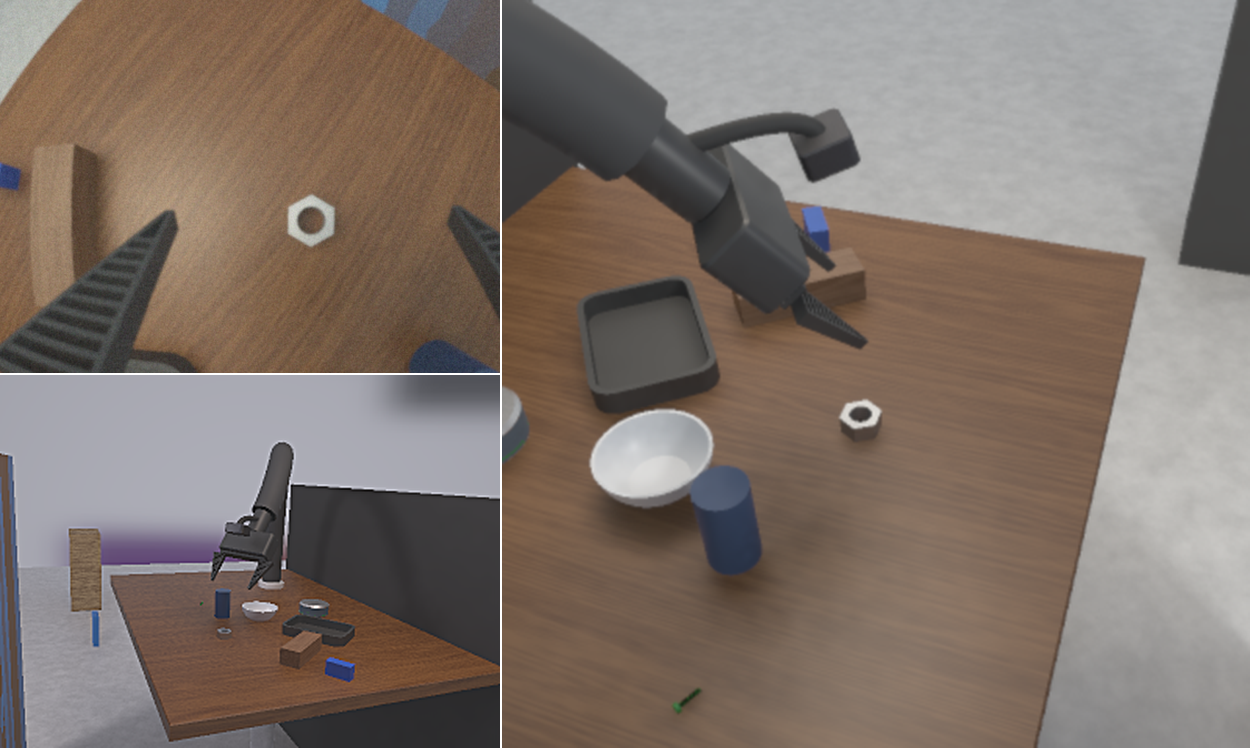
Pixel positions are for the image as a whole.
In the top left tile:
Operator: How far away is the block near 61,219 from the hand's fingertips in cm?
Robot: 20.4
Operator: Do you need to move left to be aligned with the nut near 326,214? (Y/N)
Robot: N
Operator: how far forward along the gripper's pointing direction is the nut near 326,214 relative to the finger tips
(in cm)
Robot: 9.4
